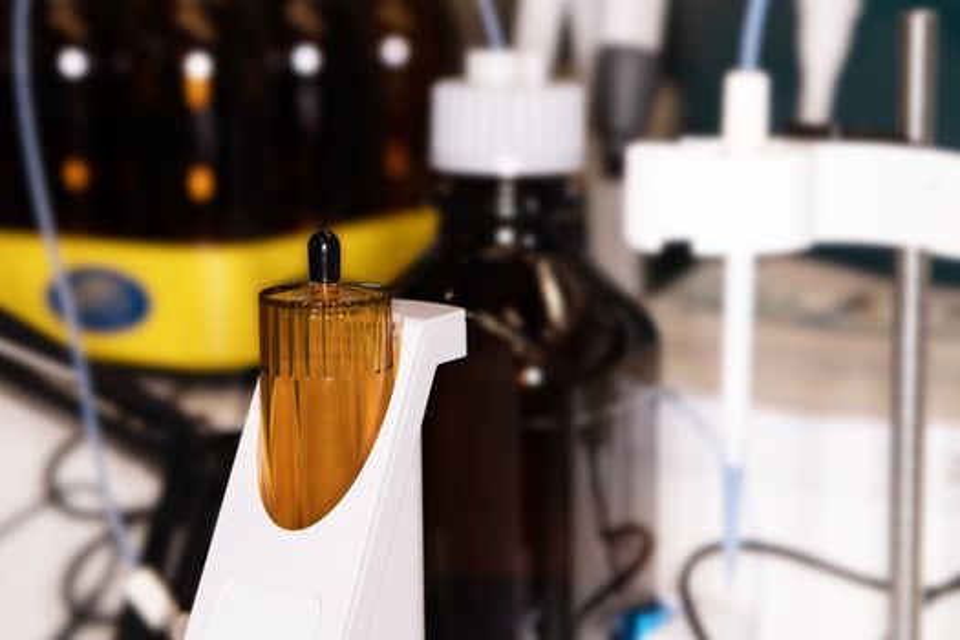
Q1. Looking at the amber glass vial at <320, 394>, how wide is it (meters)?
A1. 0.030 metres.

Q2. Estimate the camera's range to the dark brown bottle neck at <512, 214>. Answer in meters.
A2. 0.661 metres.

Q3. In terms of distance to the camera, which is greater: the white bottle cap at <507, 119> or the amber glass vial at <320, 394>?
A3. The white bottle cap.

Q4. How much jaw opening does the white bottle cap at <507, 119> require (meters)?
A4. 0.048 metres.

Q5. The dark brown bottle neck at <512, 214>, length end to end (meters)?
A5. 0.047 metres.

